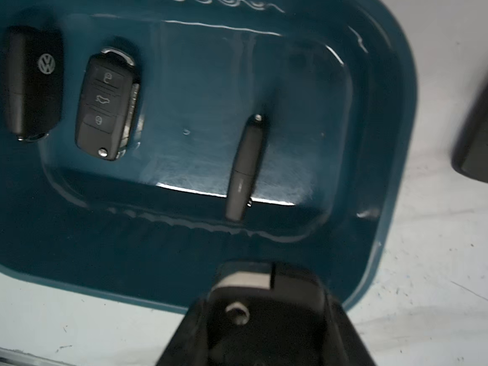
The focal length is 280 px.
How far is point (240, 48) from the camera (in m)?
0.175
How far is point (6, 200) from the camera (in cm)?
18.1
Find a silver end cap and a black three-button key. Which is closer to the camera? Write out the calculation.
Silver end cap: at (247, 281), depth ≈ 7.4 cm
Black three-button key: at (107, 103), depth ≈ 17.4 cm
Depths: 7.4 < 17.4
Closer to the camera: silver end cap
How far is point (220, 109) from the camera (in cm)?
18.5
